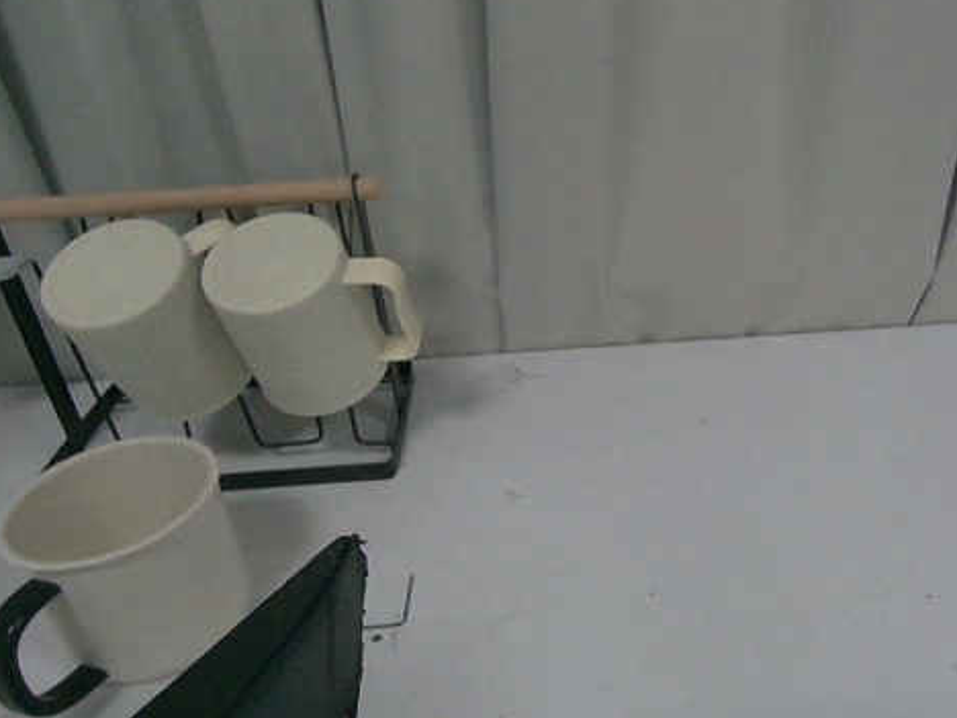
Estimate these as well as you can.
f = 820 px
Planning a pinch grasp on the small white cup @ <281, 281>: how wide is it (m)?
0.094 meters
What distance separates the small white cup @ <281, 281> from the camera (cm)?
The depth is 43.0 centimeters.
